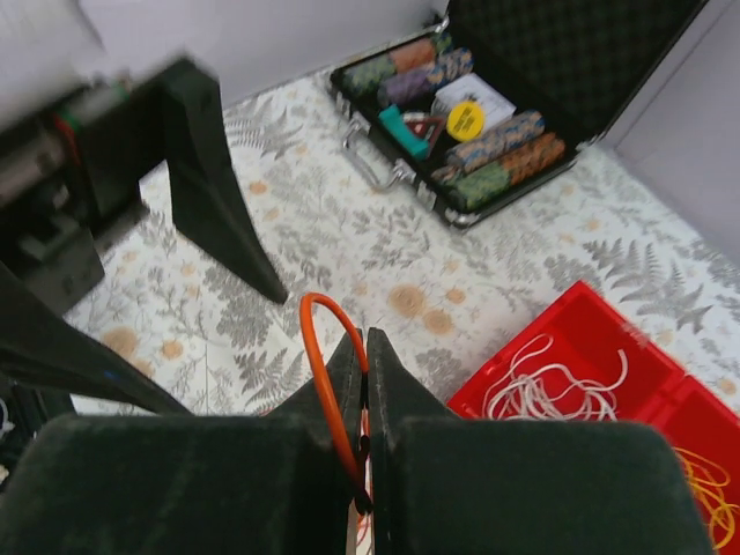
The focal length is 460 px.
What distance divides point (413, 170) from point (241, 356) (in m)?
0.289

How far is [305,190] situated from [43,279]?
40.2 cm

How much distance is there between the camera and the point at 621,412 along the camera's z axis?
40.4 centimetres

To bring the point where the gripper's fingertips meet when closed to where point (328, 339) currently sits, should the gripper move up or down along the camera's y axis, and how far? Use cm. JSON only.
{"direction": "down", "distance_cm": 4.0}

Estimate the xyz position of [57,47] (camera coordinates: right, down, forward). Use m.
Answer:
(-0.349, -0.262, 0.501)

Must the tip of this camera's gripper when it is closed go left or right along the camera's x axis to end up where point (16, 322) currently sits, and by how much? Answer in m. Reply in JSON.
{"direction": "left", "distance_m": 0.115}

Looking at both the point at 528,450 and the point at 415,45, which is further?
the point at 415,45

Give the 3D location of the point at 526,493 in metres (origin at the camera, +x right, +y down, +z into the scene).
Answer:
(0.011, 0.015, 0.031)

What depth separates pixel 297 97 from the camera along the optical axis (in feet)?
2.108

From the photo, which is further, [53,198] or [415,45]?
[415,45]

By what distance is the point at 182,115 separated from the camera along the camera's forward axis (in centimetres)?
17.9

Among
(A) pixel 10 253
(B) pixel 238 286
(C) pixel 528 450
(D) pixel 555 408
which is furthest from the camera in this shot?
(B) pixel 238 286

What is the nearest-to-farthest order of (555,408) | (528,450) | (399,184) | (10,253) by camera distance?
(528,450) → (10,253) → (555,408) → (399,184)

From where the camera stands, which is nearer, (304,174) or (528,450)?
(528,450)

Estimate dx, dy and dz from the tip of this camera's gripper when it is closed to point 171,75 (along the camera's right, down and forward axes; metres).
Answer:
(-0.076, -0.100, 0.026)

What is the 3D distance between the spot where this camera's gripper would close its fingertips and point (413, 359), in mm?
327

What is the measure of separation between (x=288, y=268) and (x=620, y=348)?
0.347 metres

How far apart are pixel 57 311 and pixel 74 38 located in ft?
1.501

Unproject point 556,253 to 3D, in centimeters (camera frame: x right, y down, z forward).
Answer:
(22.2, -3.4, 53.8)

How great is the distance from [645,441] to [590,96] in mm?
627

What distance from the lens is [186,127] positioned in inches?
7.23

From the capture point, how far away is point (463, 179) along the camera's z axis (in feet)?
1.724

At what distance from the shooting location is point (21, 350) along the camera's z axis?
0.151m

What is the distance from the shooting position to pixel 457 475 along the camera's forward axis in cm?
3.2

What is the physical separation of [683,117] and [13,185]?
0.641 m

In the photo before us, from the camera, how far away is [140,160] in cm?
19.3

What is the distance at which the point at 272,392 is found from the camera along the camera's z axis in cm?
44.4
